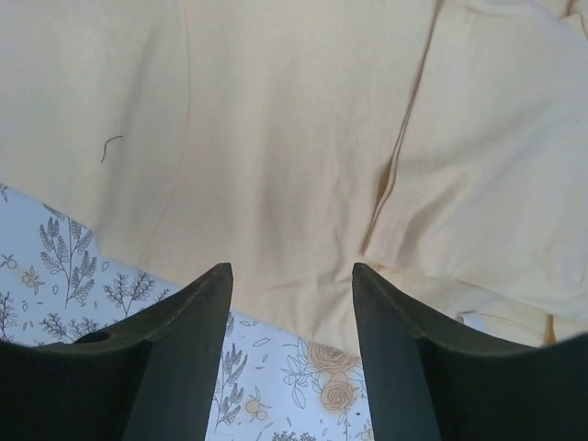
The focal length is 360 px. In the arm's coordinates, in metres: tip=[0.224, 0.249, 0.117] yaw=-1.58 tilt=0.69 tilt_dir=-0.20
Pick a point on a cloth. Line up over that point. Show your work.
Cloth: at (260, 114)
Where the gripper would land: (270, 224)
Error right in the image ~ -0.006 m
Error up in the image ~ 0.072 m
Image right, in the arm's axes = (cos(yaw), sin(yaw)) = (cos(-1.58), sin(-1.58)) = (-0.009, -1.000)
Image up, in the arm's axes = (-sin(yaw), cos(yaw)) = (1.000, -0.009)
Move = error right * image right + error up * image up = -0.006 * (-0.009, -1.000) + 0.072 * (1.000, -0.009) = (0.072, 0.005) m
New position = tip + move = (0.224, 0.249) + (0.072, 0.005) = (0.296, 0.254) m
Distance to move = sqrt(0.072**2 + 0.005**2) = 0.072 m
Already lined up (within 0.02 m)? 0.072 >= 0.02, so no
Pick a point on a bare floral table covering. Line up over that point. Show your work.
Bare floral table covering: at (287, 388)
Where the gripper would land: (270, 224)
Error right in the image ~ 0.012 m
Error up in the image ~ -0.131 m
Image right, in the arm's axes = (cos(yaw), sin(yaw)) = (cos(-1.58), sin(-1.58)) = (-0.009, -1.000)
Image up, in the arm's axes = (-sin(yaw), cos(yaw)) = (1.000, -0.009)
Move = error right * image right + error up * image up = 0.012 * (-0.009, -1.000) + (-0.131) * (1.000, -0.009) = (-0.131, -0.011) m
New position = tip + move = (0.224, 0.249) + (-0.131, -0.011) = (0.093, 0.238) m
Distance to move = sqrt((-0.131)**2 + (-0.011)**2) = 0.131 m
Already lined up (within 0.02 m)? 0.131 >= 0.02, so no
